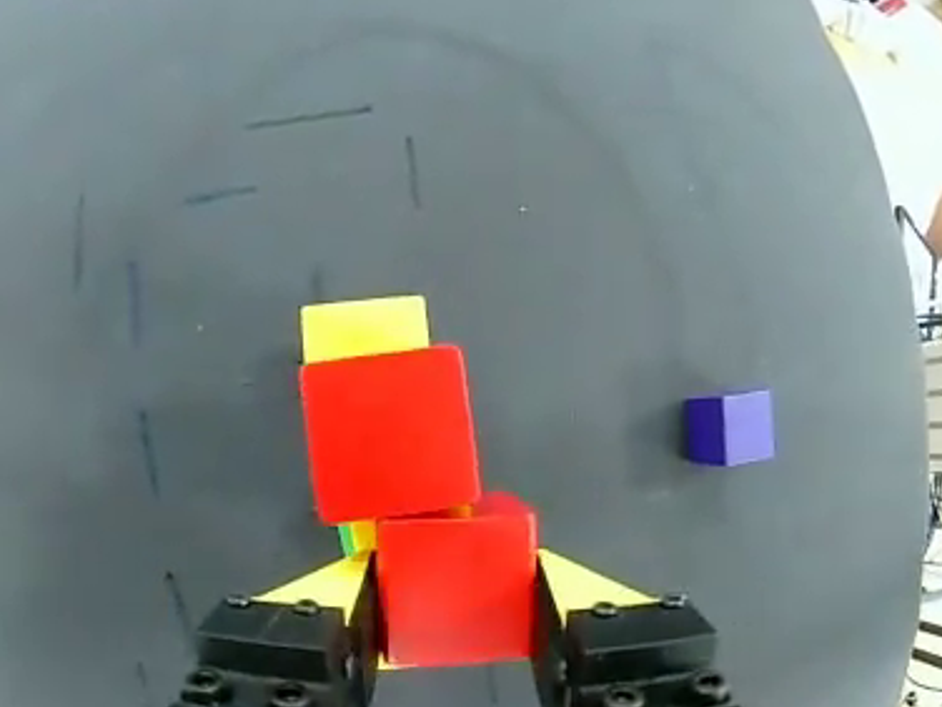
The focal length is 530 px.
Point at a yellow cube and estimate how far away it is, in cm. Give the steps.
Location: (367, 327)
Edges: (302, 336), (426, 318)
Span in the image = √((426 − 302)² + (336 − 318)²) = 125 px
Actual span ≈ 3.0 cm
Depth = focal length × actual span / span in the image = 530 × 3.0 / 125 = 12.7 cm
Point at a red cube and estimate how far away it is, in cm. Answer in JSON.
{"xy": [454, 582], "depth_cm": 9.3}
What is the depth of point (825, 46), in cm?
28.1
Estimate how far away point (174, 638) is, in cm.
18.7
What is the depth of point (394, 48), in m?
0.229
